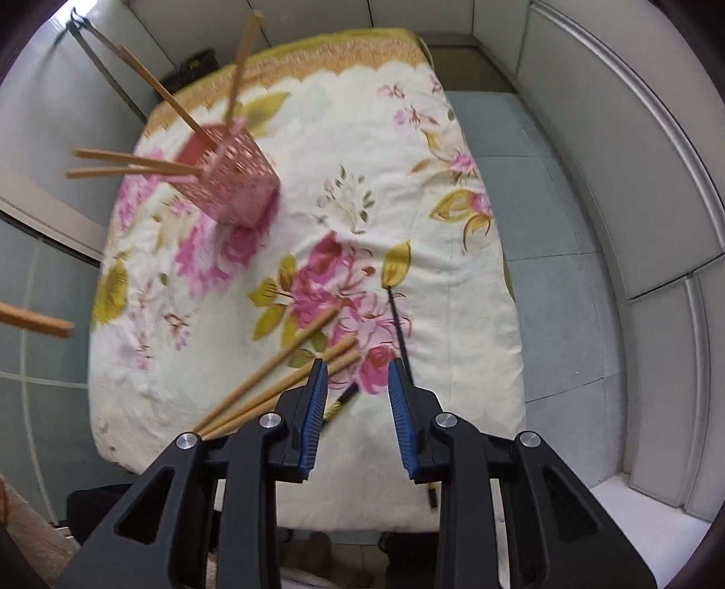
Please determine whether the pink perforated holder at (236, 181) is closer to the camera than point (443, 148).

Yes.

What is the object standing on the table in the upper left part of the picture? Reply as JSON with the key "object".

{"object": "pink holder with wooden sticks in it"}

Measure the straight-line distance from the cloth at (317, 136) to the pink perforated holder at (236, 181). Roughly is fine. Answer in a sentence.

The pink perforated holder at (236, 181) lies at a distance from the cloth at (317, 136) of about 14 centimetres.

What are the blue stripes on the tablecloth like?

The tablecloth has no blue stripes; it is white with pink flowers and yellow-green leaves.

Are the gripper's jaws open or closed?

The gripper's jaws are open, with a gap between them.

